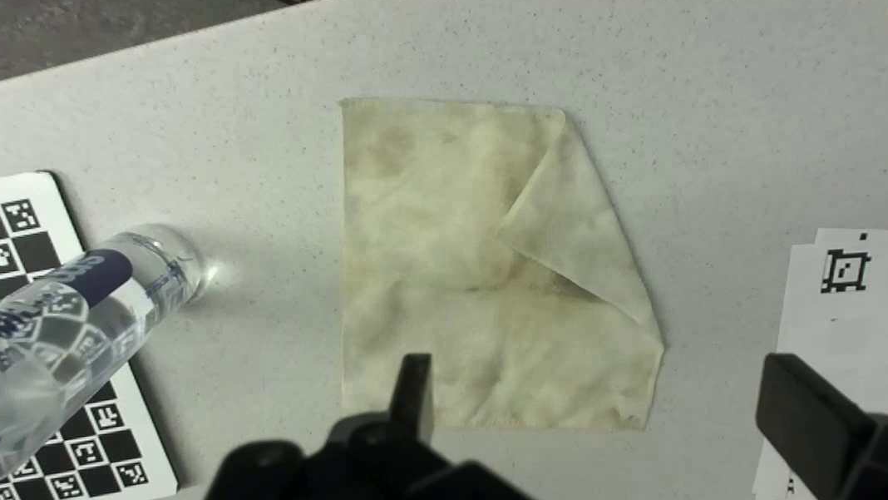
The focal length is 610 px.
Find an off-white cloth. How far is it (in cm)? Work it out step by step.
Location: (492, 283)
Endpoints: (502, 106), (502, 425)
Apparent size = 425 - 106 = 319 px
True size ~ 28.4 cm
Depth = focal length * true size / apparent size = 610 * 28.4 / 319 = 54.3 cm
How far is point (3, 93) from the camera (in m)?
0.447
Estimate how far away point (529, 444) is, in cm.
58.3
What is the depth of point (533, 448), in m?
0.585
